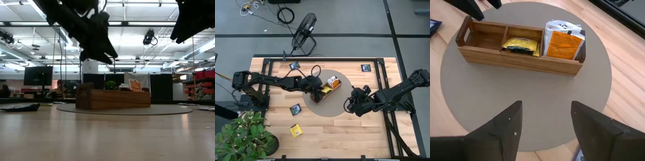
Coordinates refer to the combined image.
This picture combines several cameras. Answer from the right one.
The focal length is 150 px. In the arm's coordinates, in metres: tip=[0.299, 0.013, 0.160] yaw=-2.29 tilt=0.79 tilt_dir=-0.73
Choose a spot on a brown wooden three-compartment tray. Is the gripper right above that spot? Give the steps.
Brown wooden three-compartment tray: at (520, 61)
Spot straight below the gripper: (539, 131)
Error right in the picture ≈ -0.038 m
Error up in the picture ≈ 0.130 m
Picture right, in the arm's axes = (cos(yaw), sin(yaw)) = (cos(-2.29), sin(-2.29)) = (-0.659, -0.752)
Picture up, in the arm's axes = (-sin(yaw), cos(yaw)) = (0.752, -0.659)
Move = error right · picture right + error up · picture up = -0.038 · (-0.659, -0.752) + 0.130 · (0.752, -0.659) = (0.123, -0.057) m
Goal = tip + move = (0.299, 0.013) + (0.123, -0.057) = (0.422, -0.044) m
Length of the move = √(0.123² + (-0.057)²) = 0.136 m
Lined up (within 0.02 m)? 0.136 ≥ 0.02, so no
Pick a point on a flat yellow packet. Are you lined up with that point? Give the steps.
Flat yellow packet: at (521, 45)
Spot straight below the gripper: (539, 131)
Error right in the picture ≈ -0.036 m
Error up in the picture ≈ 0.157 m
Picture right, in the arm's axes = (cos(yaw), sin(yaw)) = (cos(-2.29), sin(-2.29)) = (-0.659, -0.752)
Picture up, in the arm's axes = (-sin(yaw), cos(yaw)) = (0.752, -0.659)
Move = error right · picture right + error up · picture up = -0.036 · (-0.659, -0.752) + 0.157 · (0.752, -0.659) = (0.142, -0.076) m
Goal = tip + move = (0.299, 0.013) + (0.142, -0.076) = (0.441, -0.063) m
Length of the move = √(0.142² + (-0.076)²) = 0.161 m
Lined up (within 0.02 m)? 0.161 ≥ 0.02, so no
